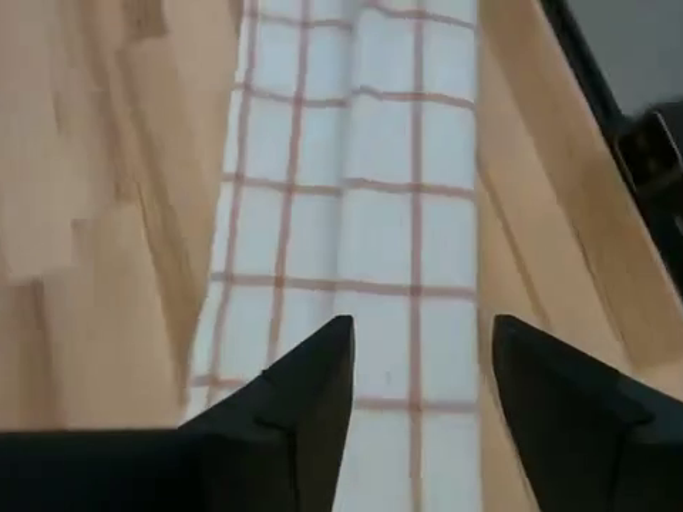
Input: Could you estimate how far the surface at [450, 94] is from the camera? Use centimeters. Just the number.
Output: 33.0
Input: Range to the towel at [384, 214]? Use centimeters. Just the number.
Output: 31.0
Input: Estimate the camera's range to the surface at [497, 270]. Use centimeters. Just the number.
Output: 29.4
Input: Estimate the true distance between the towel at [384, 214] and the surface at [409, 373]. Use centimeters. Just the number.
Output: 10.6
